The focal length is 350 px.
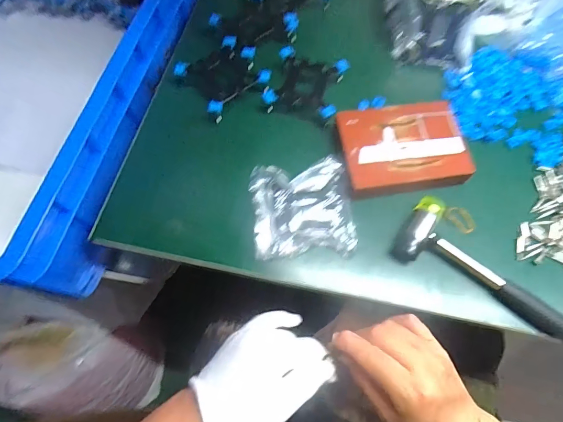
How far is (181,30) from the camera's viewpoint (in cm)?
53.1

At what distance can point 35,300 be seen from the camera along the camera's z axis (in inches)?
27.09

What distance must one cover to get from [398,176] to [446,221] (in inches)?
2.95

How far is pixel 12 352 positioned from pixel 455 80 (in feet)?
3.075

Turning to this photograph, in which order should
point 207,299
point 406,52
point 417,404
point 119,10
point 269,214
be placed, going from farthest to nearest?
point 207,299
point 119,10
point 406,52
point 269,214
point 417,404

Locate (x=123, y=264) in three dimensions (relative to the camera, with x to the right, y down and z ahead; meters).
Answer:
(-0.233, 0.079, 0.541)

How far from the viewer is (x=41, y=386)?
0.770 meters

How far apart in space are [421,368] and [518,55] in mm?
442

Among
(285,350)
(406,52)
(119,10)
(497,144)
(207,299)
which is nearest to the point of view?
(285,350)

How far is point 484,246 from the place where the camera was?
1.237ft

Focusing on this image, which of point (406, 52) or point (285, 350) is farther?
point (406, 52)

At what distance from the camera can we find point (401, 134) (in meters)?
0.402

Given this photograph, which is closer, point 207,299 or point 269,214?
point 269,214

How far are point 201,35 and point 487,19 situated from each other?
423 mm

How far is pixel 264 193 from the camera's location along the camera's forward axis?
0.398 m

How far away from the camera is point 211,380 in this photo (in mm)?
308

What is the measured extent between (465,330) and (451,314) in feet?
0.964

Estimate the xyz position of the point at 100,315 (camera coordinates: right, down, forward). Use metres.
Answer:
(-0.380, 0.222, 0.773)

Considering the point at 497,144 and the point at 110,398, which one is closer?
the point at 497,144

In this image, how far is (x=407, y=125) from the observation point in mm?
406

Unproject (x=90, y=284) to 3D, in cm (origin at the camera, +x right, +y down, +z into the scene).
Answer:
(-23.3, 9.0, 44.9)

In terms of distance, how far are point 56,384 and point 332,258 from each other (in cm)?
74.1

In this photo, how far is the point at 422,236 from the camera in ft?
1.176
